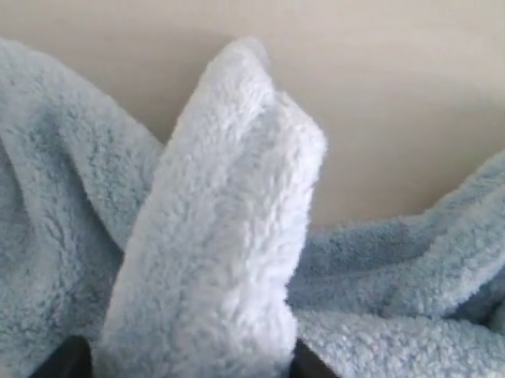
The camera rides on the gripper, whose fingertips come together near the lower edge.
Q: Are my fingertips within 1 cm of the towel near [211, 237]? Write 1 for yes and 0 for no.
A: 0
